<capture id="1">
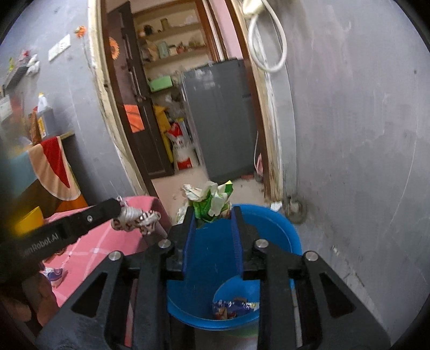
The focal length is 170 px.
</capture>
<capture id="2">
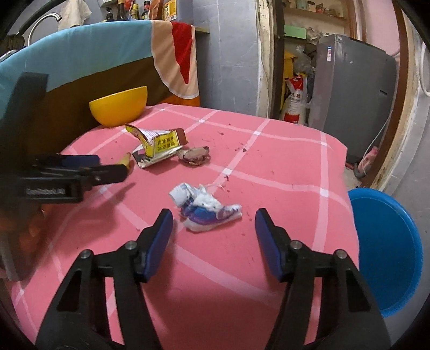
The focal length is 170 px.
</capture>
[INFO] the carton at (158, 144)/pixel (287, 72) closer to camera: The carton at (158, 144).
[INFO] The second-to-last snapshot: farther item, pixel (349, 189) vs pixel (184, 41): Pixel (184, 41).
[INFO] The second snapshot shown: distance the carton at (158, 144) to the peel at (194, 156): 4.6 cm.
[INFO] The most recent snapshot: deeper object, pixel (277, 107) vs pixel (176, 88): Pixel (277, 107).
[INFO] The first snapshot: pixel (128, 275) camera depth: 5.9 cm.
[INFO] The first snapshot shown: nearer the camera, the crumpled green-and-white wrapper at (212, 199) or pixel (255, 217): The crumpled green-and-white wrapper at (212, 199).
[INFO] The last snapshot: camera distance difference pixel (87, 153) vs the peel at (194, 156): 3.4 cm.
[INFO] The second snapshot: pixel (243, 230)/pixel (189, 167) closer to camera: Pixel (243, 230).
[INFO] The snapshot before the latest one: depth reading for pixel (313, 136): 58.8 cm.
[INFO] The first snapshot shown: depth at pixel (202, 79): 91.8 cm.
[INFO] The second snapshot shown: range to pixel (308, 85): 116.9 cm.
